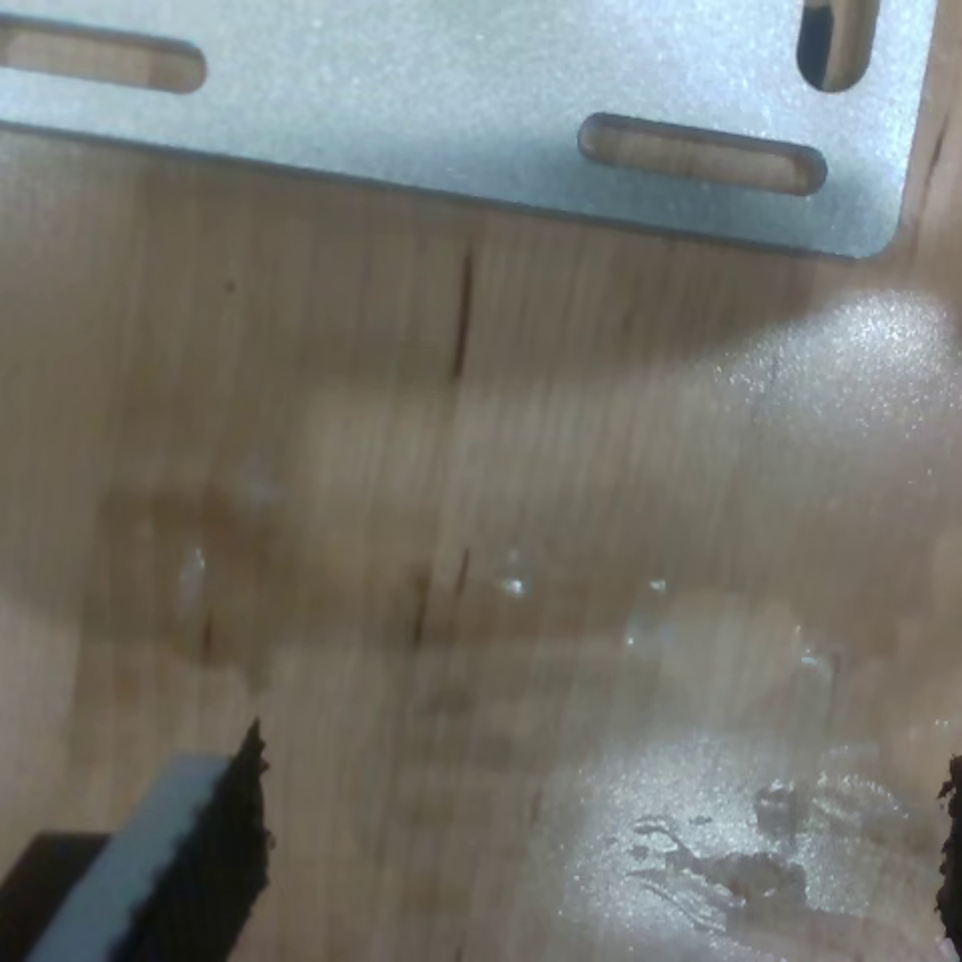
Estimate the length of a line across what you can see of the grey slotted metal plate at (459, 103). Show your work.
True span ≈ 10.8 cm
Opposite edges: (39, 127), (914, 127)
Apparent span = 914 − 39 = 875 px
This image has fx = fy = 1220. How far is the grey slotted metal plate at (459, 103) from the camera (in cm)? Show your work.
Depth = focal length × true span / apparent span = 1220 × 10.8 / 875 = 15.1 cm
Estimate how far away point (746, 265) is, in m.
0.162
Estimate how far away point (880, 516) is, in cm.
17.0
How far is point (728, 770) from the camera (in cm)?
17.4
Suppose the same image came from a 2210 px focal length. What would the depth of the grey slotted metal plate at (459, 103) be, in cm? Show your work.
Depth = focal length × true span / apparent span = 2210 × 10.8 / 875 = 27.3 cm
